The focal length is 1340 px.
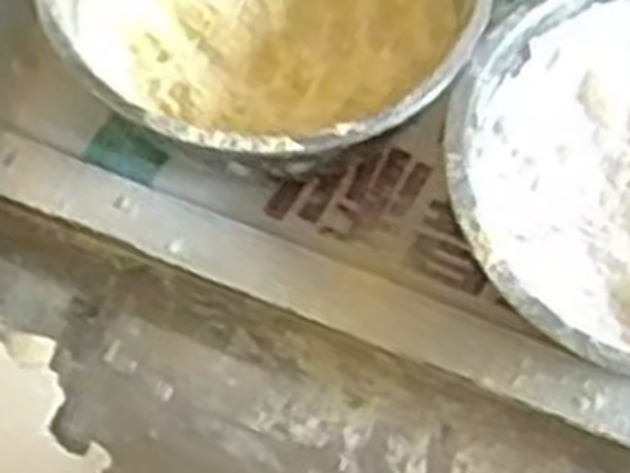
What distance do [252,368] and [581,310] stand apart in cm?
17.9

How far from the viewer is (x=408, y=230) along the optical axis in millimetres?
699

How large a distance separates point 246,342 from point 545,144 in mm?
190

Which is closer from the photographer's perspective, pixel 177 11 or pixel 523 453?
pixel 523 453

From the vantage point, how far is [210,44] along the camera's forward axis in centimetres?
74.0

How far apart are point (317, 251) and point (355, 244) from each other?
23mm

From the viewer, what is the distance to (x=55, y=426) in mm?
691

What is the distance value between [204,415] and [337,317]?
9.6 centimetres

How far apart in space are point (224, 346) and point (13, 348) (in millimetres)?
107

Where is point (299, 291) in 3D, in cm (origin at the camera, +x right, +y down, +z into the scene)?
(-0.7, 2.7, 65.8)

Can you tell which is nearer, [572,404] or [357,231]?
[572,404]

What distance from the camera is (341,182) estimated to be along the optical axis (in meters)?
0.705

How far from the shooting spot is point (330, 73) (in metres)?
0.723

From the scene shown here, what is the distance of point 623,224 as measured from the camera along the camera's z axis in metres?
0.685

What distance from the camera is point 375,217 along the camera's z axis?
699mm

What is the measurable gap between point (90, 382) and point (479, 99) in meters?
0.250

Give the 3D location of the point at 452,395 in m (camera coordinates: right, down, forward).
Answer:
(0.072, 0.083, 0.692)

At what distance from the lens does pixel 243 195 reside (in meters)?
0.698

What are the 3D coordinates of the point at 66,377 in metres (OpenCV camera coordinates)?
(-0.129, 0.074, 0.709)

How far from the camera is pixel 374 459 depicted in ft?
2.237

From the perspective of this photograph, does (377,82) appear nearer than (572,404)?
No
